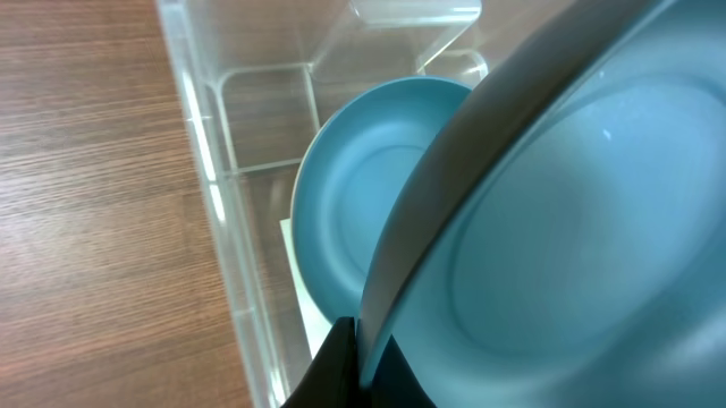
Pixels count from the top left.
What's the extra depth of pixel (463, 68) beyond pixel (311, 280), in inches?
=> 2.9 inches
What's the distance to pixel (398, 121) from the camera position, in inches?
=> 10.9 inches
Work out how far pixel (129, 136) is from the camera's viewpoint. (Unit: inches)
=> 10.0 inches
